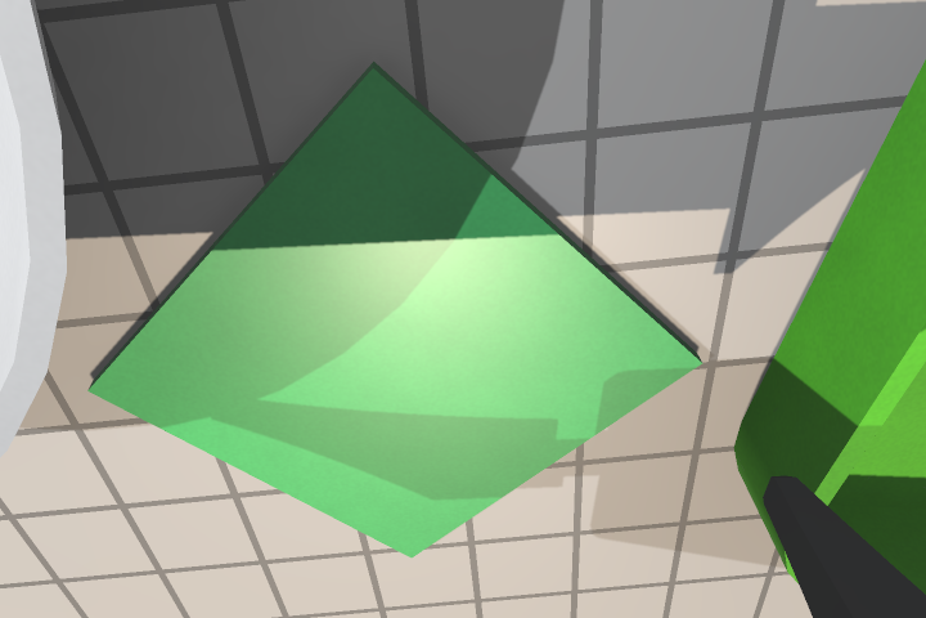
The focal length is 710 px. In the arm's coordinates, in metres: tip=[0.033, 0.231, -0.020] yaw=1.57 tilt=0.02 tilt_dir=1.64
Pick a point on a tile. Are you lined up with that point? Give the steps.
Tile: at (392, 331)
Spot straight below the gripper: (372, 364)
Gap right in the image ≈ 0.004 m
Gap up in the image ≈ 0.007 m
Image right, in the arm's axes = (cos(yaw), sin(yaw)) = (cos(1.57), sin(1.57)) = (0.001, 1.000)
Image up, in the arm's axes = (-sin(yaw), cos(yaw)) = (-1.000, 0.001)
Move = gap right × image right + gap up × image up = 0.004 × (0.001, 1.000) + 0.007 × (-1.000, 0.001) = (-0.007, 0.004) m
Target = tip + move = (0.033, 0.231) + (-0.007, 0.004) = (0.026, 0.235) m
Length of the move = √((-0.007)² + 0.004²) = 0.008 m
Lined up (within 0.02 m)? 0.008 < 0.02, so yes
